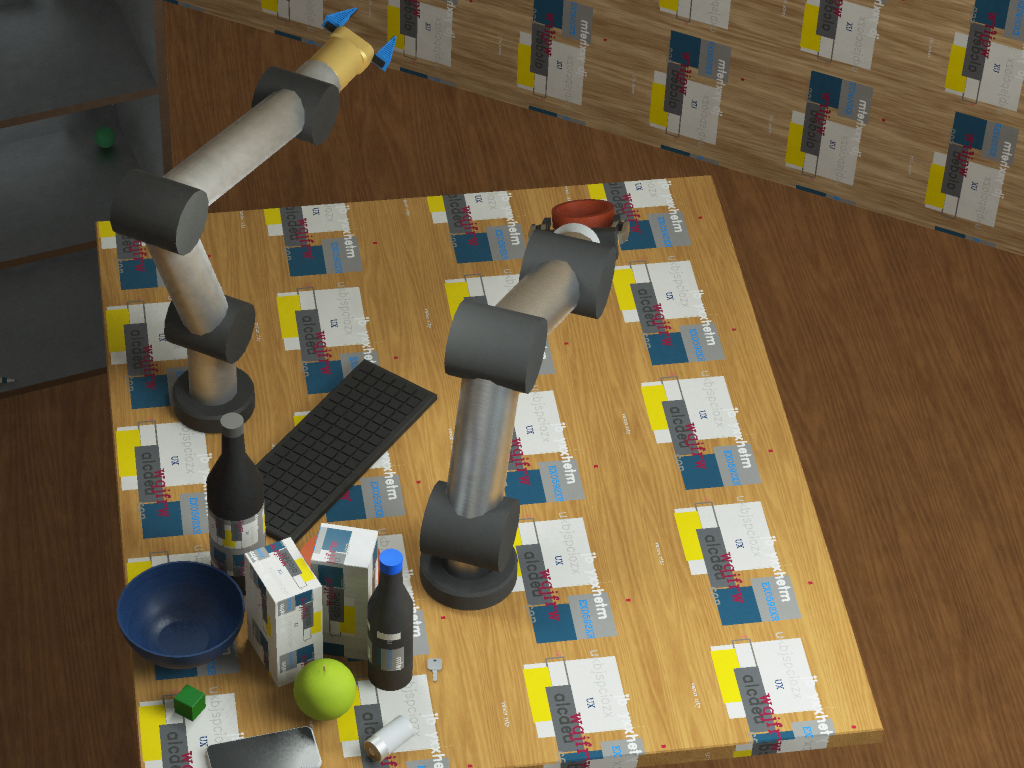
Prompt: Estimate the distance from the camera to the spot at <214, 367>.
Response: Approximately 4.18 metres

Prompt: How far back from the lens is the phone near <267, 751>?
Response: Approximately 3.83 metres

Prompt: What's the z-distance of the box near <345, 586> from the camera?
Response: Approximately 3.85 metres

Prompt: What's farther from the viewpoint: the cube near <189, 702> or the spot at <379, 47>?
Response: The spot at <379, 47>

Prompt: How much distance separates the camera from the keyboard near <336, 446>?
Response: Approximately 4.21 metres

Prompt: What is the distance between the camera and the spot at <680, 453>?
Response: Approximately 4.25 metres

